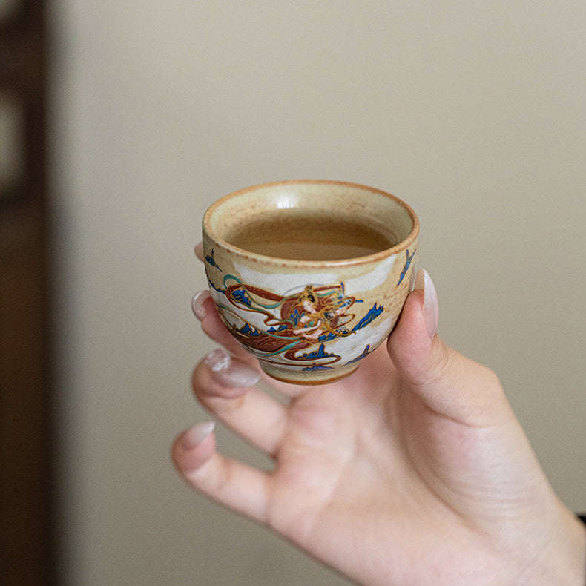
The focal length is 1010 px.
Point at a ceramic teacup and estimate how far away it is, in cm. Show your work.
Pixel: (309, 273)
Edge pixels: (207, 274), (413, 270)
Apparent span = √((413 − 207)² + (274 − 270)²) = 206 px
Actual span ≈ 6.1 cm
Distance from the camera = focal length × actual span ÷ apparent span = 1010 × 6.1 ÷ 206 = 29.9 cm
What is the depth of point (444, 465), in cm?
34.4
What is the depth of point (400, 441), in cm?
36.9
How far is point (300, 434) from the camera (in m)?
0.388
